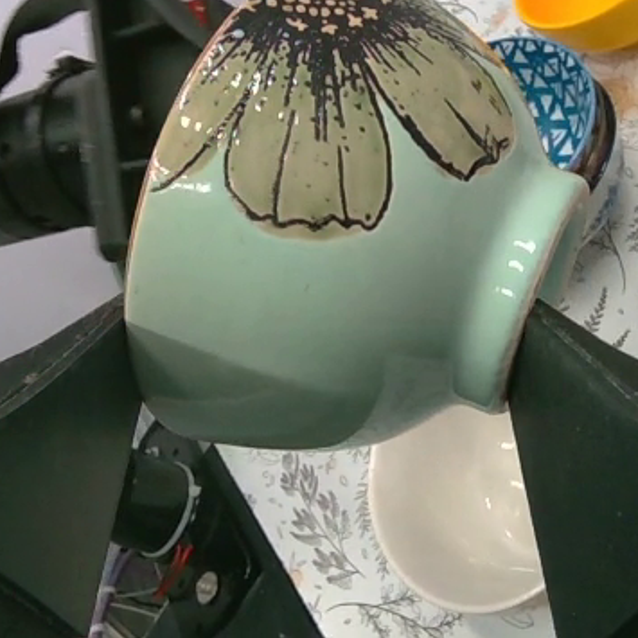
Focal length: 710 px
How wide is the pale-green flower-painted ceramic bowl from the gripper's point of view? Tell me briefly.
Measured across, the pale-green flower-painted ceramic bowl comes to 0.070 meters.

